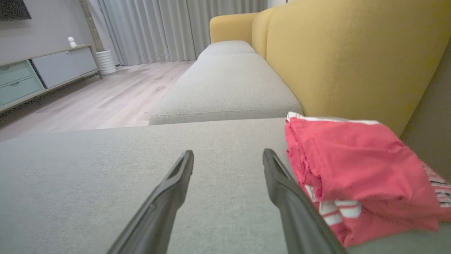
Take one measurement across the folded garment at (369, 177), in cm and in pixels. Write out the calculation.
Actual size ≈ 16.0 cm
Opposite edges: (359, 120), (381, 237)
Apparent size = √((381 - 359)² + (237 - 120)²) = 119 px
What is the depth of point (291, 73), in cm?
77.6
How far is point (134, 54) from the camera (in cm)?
338.8
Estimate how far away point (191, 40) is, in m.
3.233
